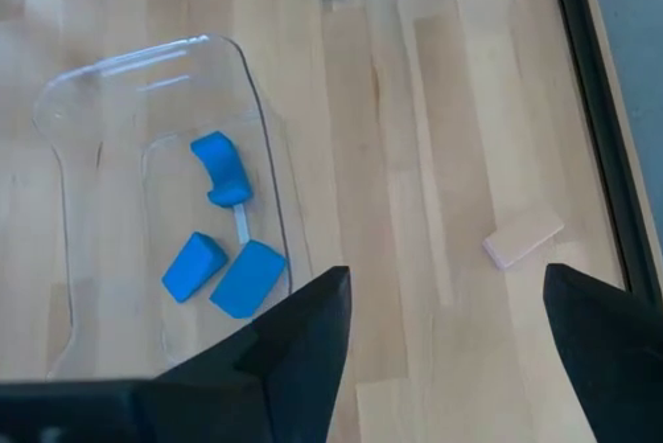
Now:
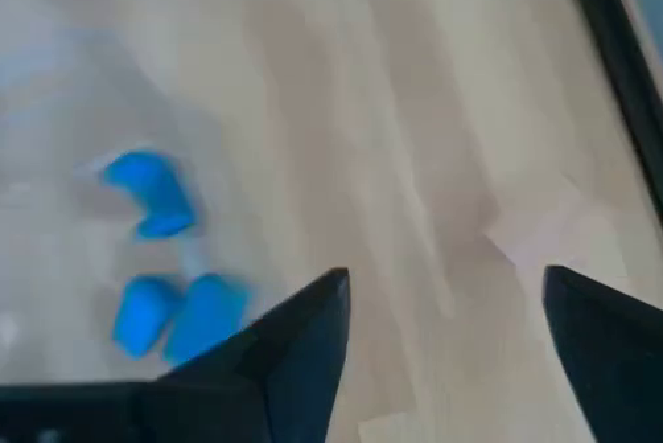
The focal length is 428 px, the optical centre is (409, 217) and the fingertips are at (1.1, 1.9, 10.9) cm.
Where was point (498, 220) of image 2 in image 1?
[495, 232]
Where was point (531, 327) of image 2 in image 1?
[511, 321]
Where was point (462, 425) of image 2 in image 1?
[444, 395]
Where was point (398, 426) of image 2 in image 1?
[391, 390]
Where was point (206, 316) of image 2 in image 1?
[253, 273]
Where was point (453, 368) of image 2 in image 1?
[443, 347]
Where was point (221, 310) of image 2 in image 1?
[266, 270]
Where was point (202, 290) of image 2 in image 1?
[249, 254]
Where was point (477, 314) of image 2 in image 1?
[469, 306]
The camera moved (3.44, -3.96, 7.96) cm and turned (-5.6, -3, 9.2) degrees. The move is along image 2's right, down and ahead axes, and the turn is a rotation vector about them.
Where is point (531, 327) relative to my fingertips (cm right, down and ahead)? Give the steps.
Match in image 1: (511, 321)
Lens distortion: small
With the camera's turn undone = (511, 321) rotated by (5.6, 3, -9.2) degrees = (545, 260)
Shift in y = 260 - 327 = -67 px
Pixels from centre = 260 - 217 = 43 px
Depth = (focal length · move down - pixels from centre · move ahead) / shift = (428 · (-3.96) - 43 · 7.96) / (-67) = (-1694.88 - 342.28) / (-67) = -2037.16 / (-67) = 30.4 cm
Right of the camera = (x - centre x) · depth / focal length = (531 - 409) · 30.4 / 428 = 8.7 cm
Down from the camera = (y - centre y) · depth / focal length = (327 - 217) · 30.4 / 428 = 7.8 cm
Offset = (right, down, depth) - fingertips = (8.7, 7.8, 30.4) - (1.1, 1.9, 10.9) = (7.6, 5.9, 19.5) cm
Between the fingers? no
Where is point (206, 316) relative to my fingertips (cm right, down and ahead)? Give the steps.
Match in image 1: (253, 273)
Lens distortion: small
With the camera's turn undone = (253, 273) rotated by (5.6, 3, -9.2) degrees = (287, 252)
Shift in x = 287 - 206 = 81 px
Pixels from centre = 287 - 409 = -122 px
Depth = (focal length · move right - pixels from centre · move ahead) / shift = (428 · 3.44 - (-122) · 7.96) / 81 = (1472.32 - (-971.12)) / 81 = 2443.44 / 81 = 30.2 cm
Right of the camera = (x - centre x) · depth / focal length = (206 - 409) · 30.2 / 428 = -14.3 cm
Down from the camera = (y - centre y) · depth / focal length = (316 - 217) · 30.2 / 428 = 7.0 cm
Offset = (right, down, depth) - fingertips = (-14.3, 7.0, 30.2) - (1.1, 1.9, 10.9) = (-15.4, 5.1, 19.3) cm
Between the fingers? no
